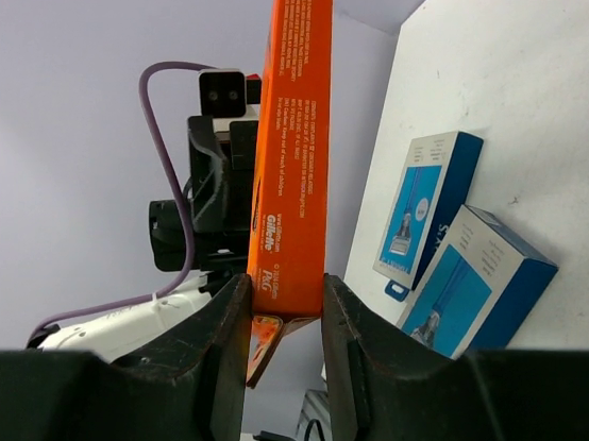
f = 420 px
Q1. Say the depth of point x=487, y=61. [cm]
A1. around 51.3 cm

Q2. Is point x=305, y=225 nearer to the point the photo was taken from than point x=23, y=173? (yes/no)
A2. yes

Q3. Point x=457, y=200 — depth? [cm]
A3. around 47.7 cm

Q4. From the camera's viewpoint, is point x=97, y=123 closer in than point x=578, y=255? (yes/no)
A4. no

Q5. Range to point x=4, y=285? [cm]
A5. around 68.5 cm

